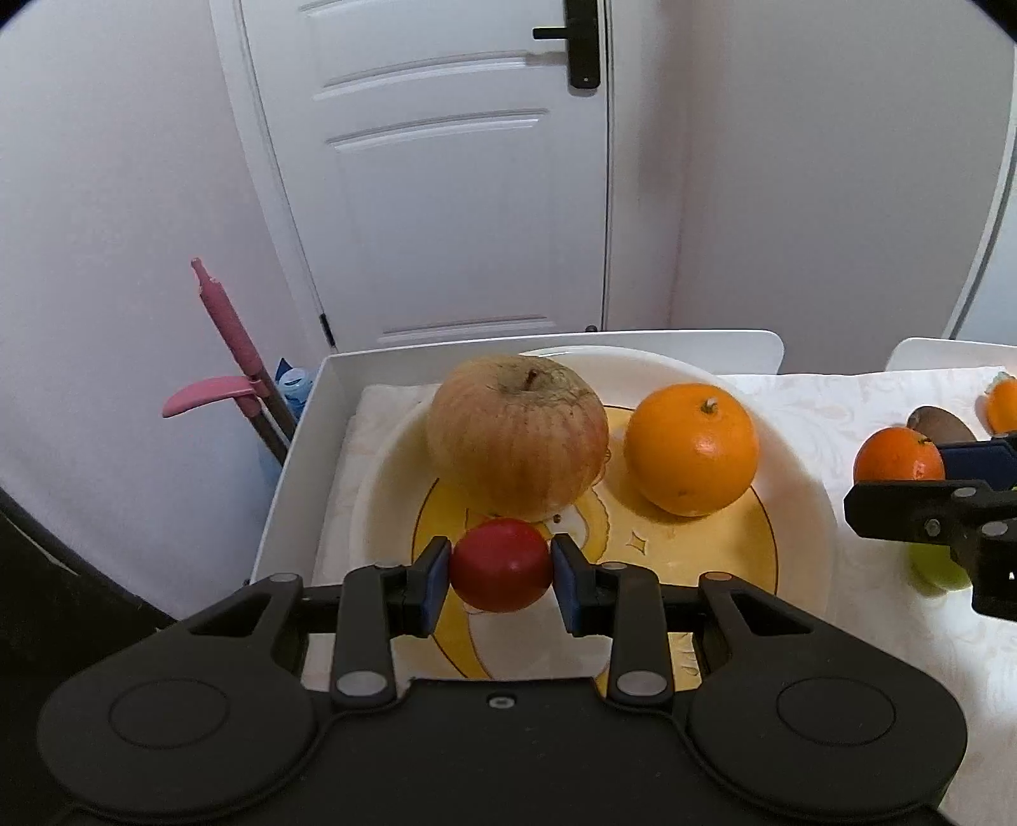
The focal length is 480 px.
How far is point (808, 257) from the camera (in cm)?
56.4
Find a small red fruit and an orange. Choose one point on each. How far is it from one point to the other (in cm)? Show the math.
Small red fruit: pixel (499, 566), depth: about 13.5 cm
Orange: pixel (690, 437), depth: about 17.8 cm
Gap in the image plane: about 8.4 cm
Depth gap = 17.8 - 13.5 = 4.3 cm
Straight-line distance = sqrt(gap in the image plane^2 + depth gap^2) = sqrt(8.4^2 + 4.3^2) = 9.4 cm
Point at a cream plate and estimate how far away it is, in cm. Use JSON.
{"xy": [775, 537], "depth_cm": 18.8}
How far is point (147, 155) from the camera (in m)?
0.519
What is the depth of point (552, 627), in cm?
17.6
